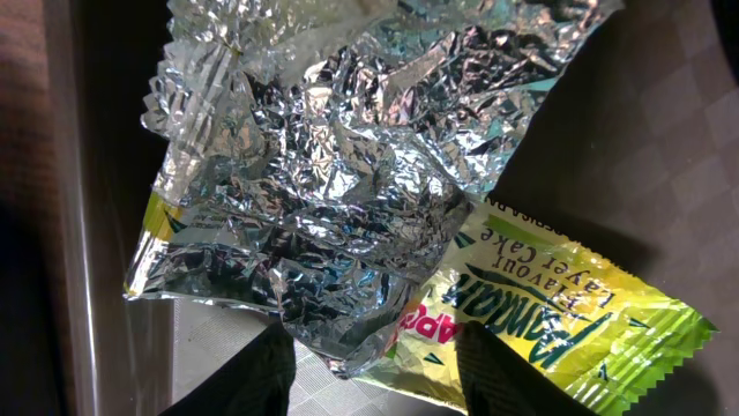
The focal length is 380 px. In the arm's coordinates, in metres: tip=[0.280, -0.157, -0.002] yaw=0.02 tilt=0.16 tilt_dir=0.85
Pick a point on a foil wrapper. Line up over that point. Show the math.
Foil wrapper: at (342, 109)
Going straight down, the gripper lands at: (368, 341)
Error right in the picture ≈ -0.006 m
Error up in the picture ≈ 0.058 m
Picture right, in the arm's axes = (cos(yaw), sin(yaw)) = (cos(0.02), sin(0.02)) = (1.000, 0.020)
Picture up, in the arm's axes = (-sin(yaw), cos(yaw)) = (-0.020, 1.000)
Move = error right × picture right + error up × picture up = -0.006 × (1.000, 0.020) + 0.058 × (-0.020, 1.000) = (-0.007, 0.058) m
New position = tip + move = (0.280, -0.157) + (-0.007, 0.058) = (0.273, -0.099) m
Distance to move = √((-0.007)² + 0.058²) = 0.058 m
Already lined up (within 0.02 m)? 0.058 ≥ 0.02, so no
